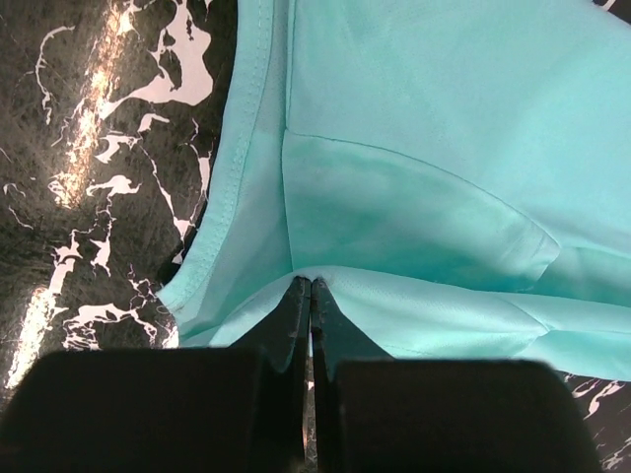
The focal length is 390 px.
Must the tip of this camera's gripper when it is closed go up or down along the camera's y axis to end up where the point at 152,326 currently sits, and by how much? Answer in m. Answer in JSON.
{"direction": "down", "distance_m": 0.031}

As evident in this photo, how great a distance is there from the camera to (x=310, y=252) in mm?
214

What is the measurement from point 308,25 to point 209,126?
0.060m

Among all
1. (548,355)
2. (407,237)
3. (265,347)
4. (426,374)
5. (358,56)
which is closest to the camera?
(426,374)

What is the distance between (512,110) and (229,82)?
140 millimetres

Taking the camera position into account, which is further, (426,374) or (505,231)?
(505,231)

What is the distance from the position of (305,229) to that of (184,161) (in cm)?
6.9

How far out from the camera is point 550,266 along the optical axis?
0.815 feet

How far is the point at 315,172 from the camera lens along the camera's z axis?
192 mm

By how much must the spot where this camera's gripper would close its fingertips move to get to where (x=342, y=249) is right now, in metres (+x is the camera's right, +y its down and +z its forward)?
(0.016, -0.014, 0.067)

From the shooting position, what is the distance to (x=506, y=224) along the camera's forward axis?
0.225 metres

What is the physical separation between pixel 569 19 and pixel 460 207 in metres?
0.099

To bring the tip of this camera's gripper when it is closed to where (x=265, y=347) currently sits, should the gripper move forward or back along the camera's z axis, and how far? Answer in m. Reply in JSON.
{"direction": "back", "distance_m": 0.067}

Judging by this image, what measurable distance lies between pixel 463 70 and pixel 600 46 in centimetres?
7.0

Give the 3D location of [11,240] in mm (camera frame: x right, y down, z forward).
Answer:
(-143, 0, 178)

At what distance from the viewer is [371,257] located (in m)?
0.222

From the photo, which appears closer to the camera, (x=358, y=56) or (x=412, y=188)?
(x=358, y=56)

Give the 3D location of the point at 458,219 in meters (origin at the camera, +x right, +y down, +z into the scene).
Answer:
(0.081, -0.012, 0.219)

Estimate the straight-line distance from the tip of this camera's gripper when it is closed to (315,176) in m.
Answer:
0.067

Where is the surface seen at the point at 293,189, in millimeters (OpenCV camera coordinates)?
(-12, -25, 195)

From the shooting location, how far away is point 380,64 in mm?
171

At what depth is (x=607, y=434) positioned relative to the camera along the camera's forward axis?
0.436 m

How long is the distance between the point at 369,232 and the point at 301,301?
0.348 ft

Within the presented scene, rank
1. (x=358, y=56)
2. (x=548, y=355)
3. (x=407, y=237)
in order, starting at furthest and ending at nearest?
(x=548, y=355), (x=407, y=237), (x=358, y=56)

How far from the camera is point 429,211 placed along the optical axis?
21.3cm

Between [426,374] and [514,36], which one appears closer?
[426,374]

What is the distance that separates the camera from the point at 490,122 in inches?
7.65
